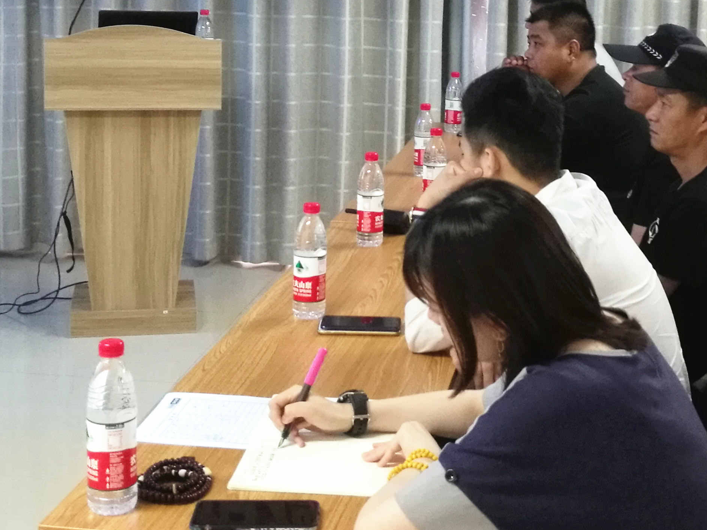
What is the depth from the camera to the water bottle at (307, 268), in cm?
272.4
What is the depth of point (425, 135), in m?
4.223
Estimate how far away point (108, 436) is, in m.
1.744
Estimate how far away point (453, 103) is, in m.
5.061
